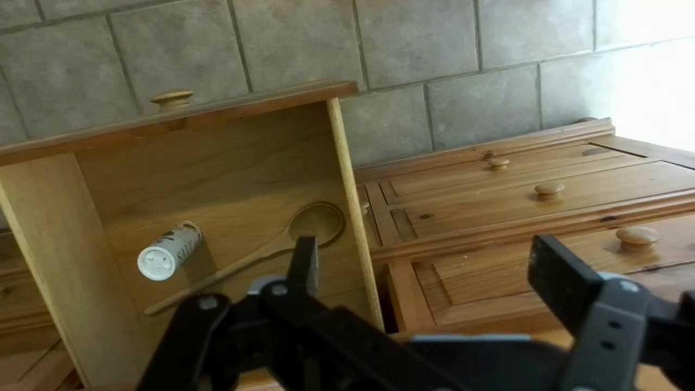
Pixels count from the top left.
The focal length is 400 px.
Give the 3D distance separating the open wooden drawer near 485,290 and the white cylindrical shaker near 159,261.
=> 36.3 cm
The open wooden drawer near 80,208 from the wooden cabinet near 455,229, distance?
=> 51.5 cm
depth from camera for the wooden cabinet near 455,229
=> 62.7 cm
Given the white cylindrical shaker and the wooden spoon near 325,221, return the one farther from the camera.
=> the wooden spoon
